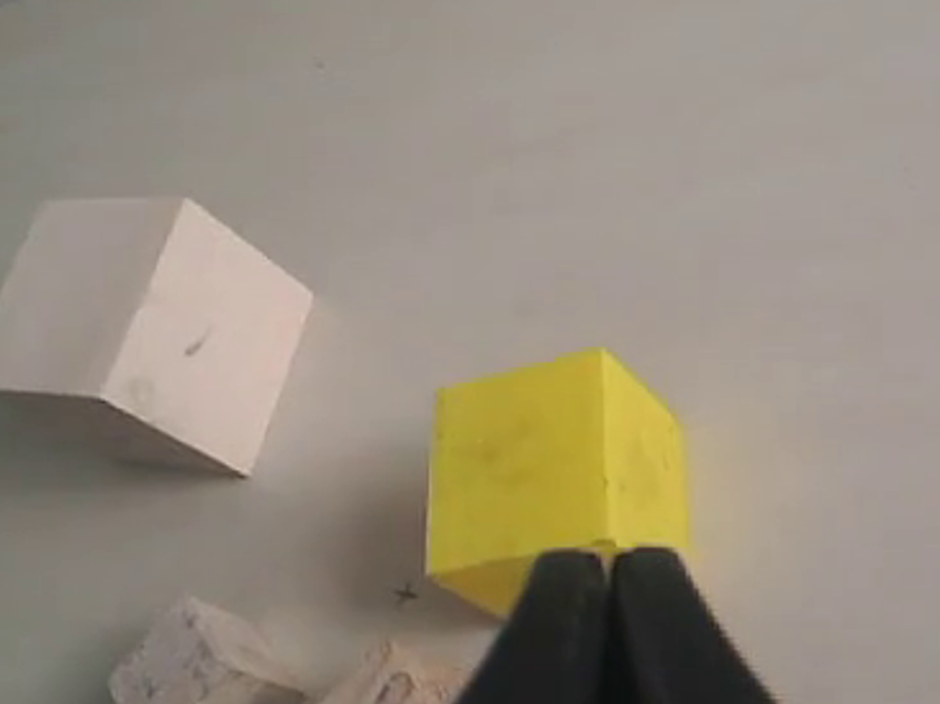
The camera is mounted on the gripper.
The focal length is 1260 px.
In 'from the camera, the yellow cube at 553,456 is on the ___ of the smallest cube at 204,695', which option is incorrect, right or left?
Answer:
left
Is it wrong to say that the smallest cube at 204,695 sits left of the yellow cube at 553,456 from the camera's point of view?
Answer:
no
